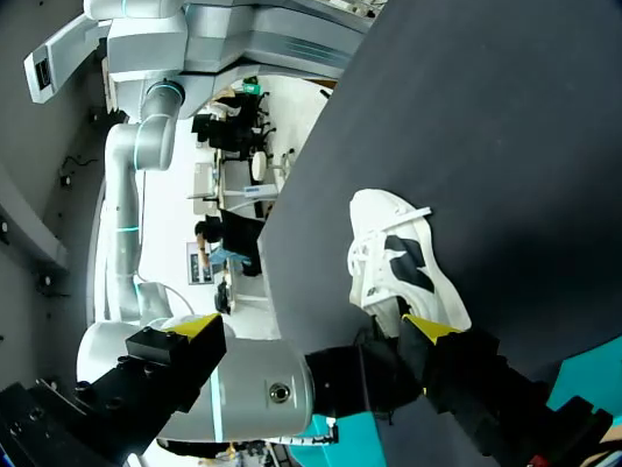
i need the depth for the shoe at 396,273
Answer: 29.4 centimetres
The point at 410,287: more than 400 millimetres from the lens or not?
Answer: no
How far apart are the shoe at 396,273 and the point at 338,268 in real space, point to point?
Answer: 28.3 centimetres
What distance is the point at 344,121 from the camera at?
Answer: 51.0 centimetres
